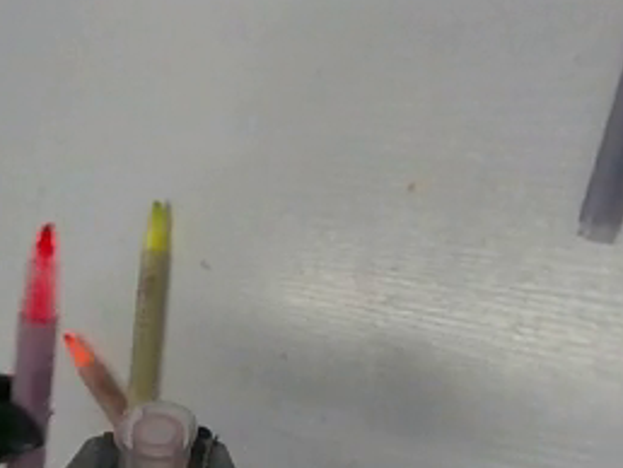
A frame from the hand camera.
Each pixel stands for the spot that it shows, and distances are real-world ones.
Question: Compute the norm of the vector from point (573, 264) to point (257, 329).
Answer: about 0.140 m

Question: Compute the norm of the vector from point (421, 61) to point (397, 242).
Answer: about 0.077 m

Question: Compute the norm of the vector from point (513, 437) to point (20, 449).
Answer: about 0.190 m

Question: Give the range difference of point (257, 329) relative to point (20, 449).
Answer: about 0.177 m

